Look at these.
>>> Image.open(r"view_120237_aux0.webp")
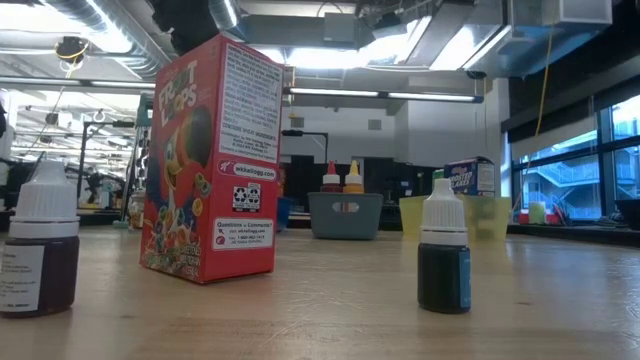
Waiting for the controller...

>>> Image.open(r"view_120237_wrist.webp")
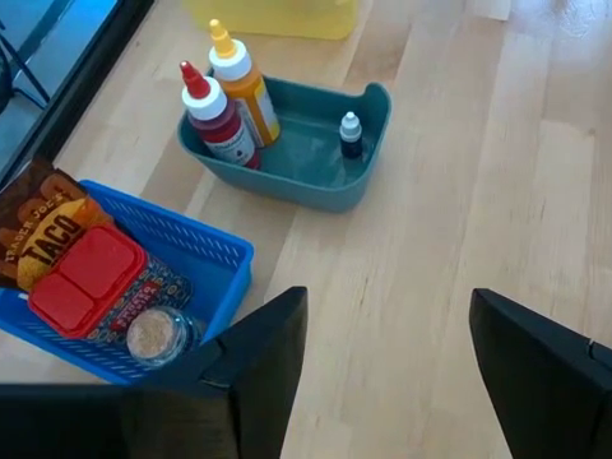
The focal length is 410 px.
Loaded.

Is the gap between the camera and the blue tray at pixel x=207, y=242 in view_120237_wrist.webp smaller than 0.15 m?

No

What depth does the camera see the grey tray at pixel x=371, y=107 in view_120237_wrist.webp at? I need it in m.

0.335 m

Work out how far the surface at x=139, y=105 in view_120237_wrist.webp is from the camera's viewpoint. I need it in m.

0.426 m

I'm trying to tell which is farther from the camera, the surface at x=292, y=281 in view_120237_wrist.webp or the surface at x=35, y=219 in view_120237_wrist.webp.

The surface at x=292, y=281 in view_120237_wrist.webp

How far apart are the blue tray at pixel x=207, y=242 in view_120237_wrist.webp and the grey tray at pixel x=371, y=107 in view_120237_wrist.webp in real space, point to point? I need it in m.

0.168 m

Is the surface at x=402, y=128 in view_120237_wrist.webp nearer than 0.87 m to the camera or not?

Yes

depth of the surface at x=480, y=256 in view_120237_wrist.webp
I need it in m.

0.315 m

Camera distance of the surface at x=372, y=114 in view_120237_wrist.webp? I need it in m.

0.339 m

